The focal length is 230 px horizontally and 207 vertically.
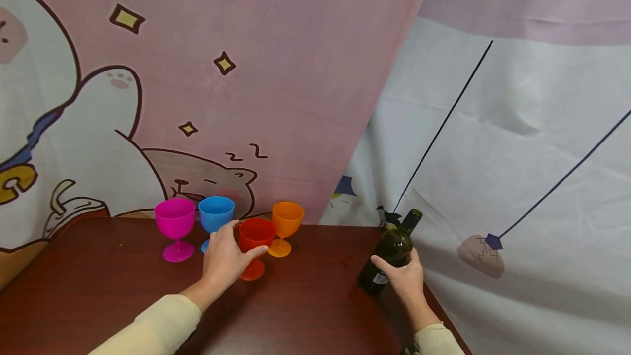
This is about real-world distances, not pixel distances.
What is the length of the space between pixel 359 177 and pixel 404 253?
28.5cm

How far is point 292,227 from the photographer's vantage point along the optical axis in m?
0.633

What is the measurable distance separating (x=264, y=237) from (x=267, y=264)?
168 mm

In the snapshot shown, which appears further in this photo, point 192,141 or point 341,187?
point 341,187

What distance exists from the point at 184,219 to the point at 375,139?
0.552 m

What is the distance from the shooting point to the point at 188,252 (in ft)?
2.035

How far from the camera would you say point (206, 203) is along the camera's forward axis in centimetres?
57.9

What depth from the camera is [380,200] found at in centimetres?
80.3

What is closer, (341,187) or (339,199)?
(339,199)

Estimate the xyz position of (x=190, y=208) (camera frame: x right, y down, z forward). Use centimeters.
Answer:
(-28.5, 7.9, 55.9)

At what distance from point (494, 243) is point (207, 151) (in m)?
0.693

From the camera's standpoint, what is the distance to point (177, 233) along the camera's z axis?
547 millimetres

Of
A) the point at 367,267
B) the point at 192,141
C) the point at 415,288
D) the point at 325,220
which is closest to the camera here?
the point at 415,288

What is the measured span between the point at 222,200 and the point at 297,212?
196 mm

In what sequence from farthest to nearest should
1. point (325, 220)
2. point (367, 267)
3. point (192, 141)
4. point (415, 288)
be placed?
point (325, 220)
point (367, 267)
point (192, 141)
point (415, 288)

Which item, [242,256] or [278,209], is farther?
[278,209]

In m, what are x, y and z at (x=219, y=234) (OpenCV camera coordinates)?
(-0.185, 0.128, 0.482)

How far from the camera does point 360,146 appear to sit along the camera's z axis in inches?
26.68

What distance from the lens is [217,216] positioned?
0.562 m

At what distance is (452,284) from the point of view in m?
0.589

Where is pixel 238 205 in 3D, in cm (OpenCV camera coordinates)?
(-21.6, 9.1, 71.5)

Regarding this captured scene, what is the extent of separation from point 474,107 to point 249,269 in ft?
2.353

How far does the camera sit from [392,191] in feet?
2.504
